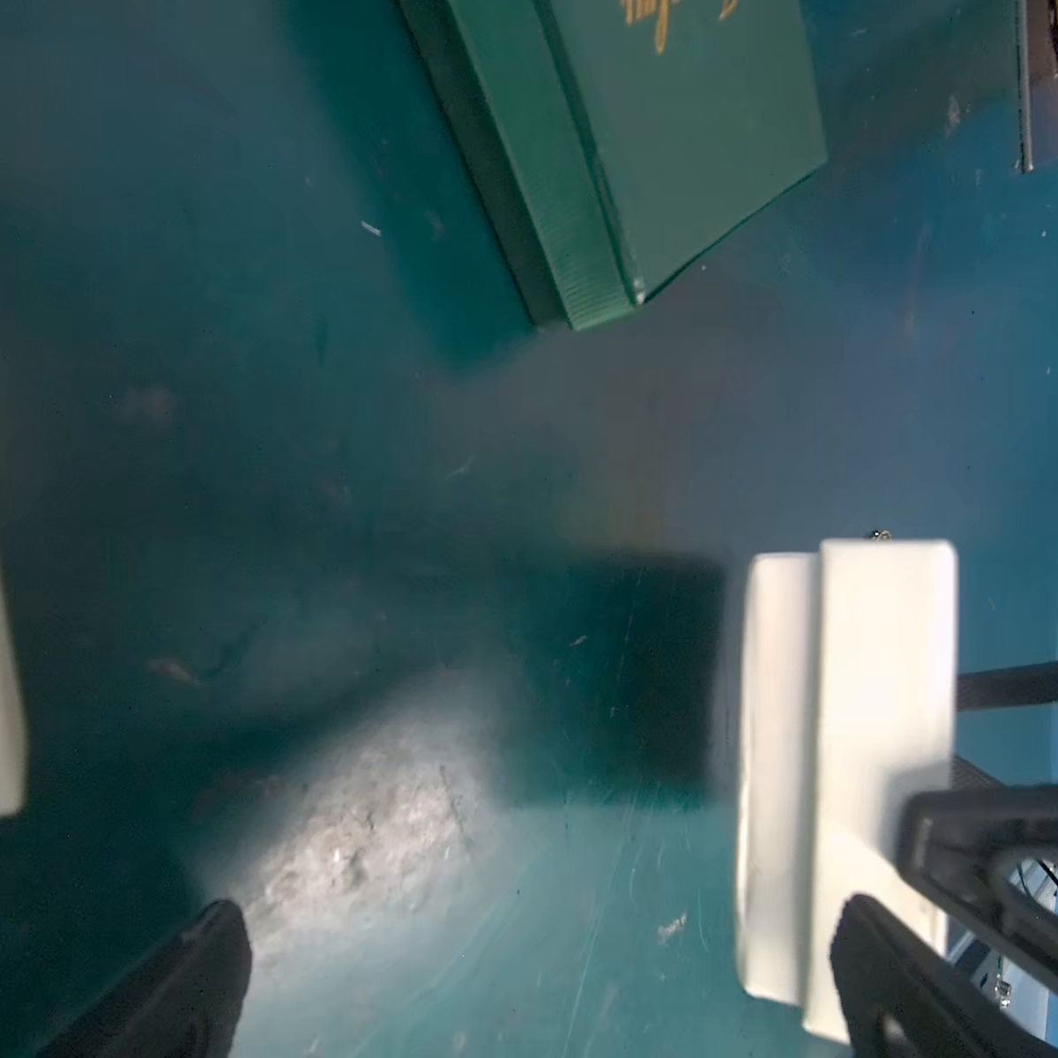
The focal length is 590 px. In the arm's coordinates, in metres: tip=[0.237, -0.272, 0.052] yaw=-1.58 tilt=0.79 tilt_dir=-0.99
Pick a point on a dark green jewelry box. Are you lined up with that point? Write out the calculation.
Dark green jewelry box: pixel (636, 119)
Going straight down, the gripper lands at: (421, 808)
Gap right in the image ~ 0.024 m
Gap up in the image ~ 0.122 m
Image right, in the arm's axes = (cos(yaw), sin(yaw)) = (cos(-1.58), sin(-1.58)) = (-0.009, -1.000)
Image up, in the arm's axes = (-sin(yaw), cos(yaw)) = (1.000, -0.009)
Move = gap right * image right + gap up * image up = 0.024 * (-0.009, -1.000) + 0.122 * (1.000, -0.009) = (0.122, -0.025) m
Goal = tip + move = (0.237, -0.272) + (0.122, -0.025) = (0.359, -0.297) m
Distance to move = sqrt(0.122**2 + (-0.025)**2) = 0.125 m
Lined up (within 0.02 m)? 0.125 >= 0.02, so no
